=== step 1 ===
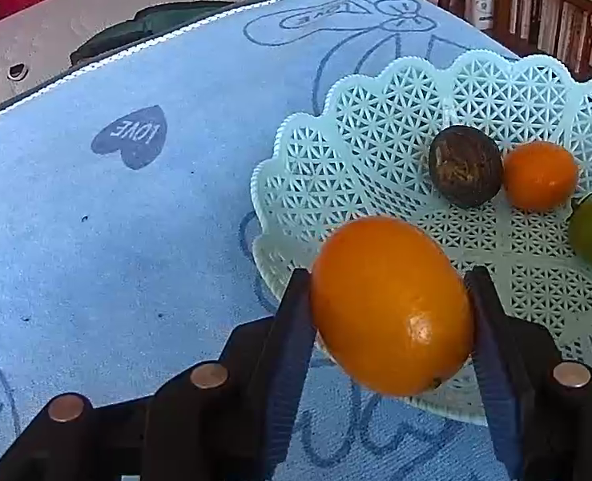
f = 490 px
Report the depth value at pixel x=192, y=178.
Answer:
around 11.9in
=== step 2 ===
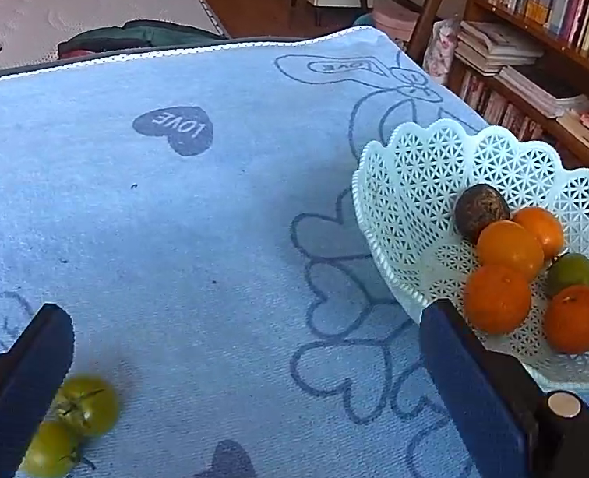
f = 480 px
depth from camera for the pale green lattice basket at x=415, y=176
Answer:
around 12.1in
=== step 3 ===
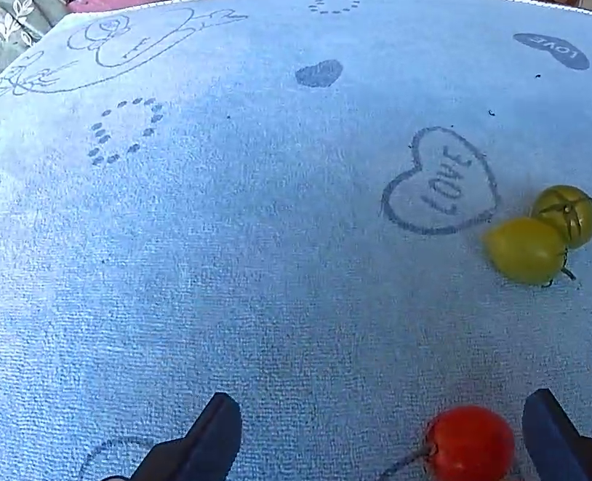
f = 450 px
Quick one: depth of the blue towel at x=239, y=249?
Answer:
around 7.4in
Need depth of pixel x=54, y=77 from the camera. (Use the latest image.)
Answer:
around 12.8in
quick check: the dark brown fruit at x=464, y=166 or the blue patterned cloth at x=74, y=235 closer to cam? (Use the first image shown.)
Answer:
the dark brown fruit
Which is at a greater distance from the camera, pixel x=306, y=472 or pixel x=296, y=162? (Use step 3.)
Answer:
pixel x=296, y=162
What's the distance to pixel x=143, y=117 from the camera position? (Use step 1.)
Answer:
around 14.3in
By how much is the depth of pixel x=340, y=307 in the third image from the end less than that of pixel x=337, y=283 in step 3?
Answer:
2.7in
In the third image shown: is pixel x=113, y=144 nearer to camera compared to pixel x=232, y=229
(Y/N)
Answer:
N
